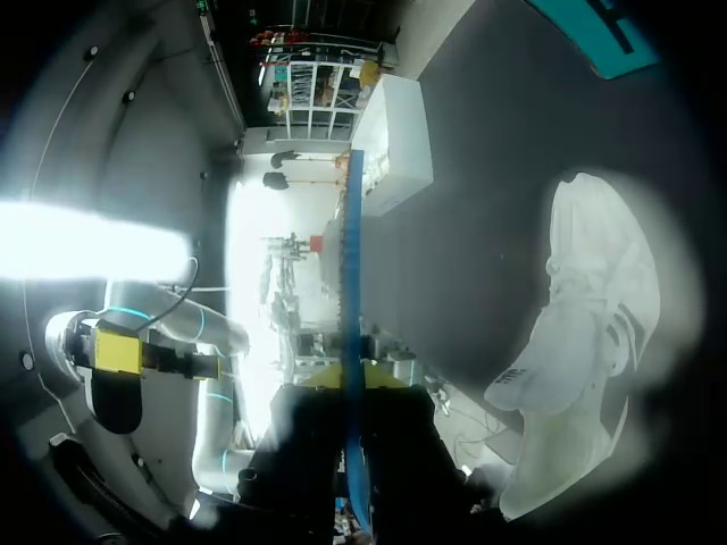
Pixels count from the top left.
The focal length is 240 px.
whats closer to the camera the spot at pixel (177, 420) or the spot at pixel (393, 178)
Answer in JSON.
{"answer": "spot at pixel (393, 178)"}
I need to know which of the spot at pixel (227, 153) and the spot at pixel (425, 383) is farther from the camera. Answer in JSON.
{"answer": "spot at pixel (227, 153)"}
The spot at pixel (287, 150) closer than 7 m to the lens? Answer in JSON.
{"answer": true}
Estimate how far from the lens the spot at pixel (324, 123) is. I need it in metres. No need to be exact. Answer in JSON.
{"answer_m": 4.4}
